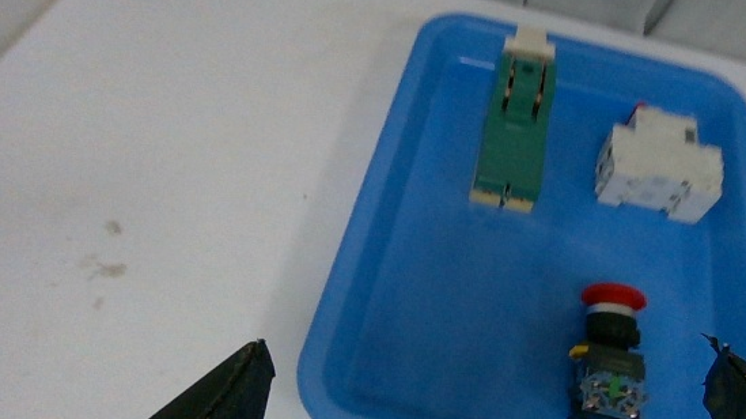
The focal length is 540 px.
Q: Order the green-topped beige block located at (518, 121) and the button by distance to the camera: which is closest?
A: The button
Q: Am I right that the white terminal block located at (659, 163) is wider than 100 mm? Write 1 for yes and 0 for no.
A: 0
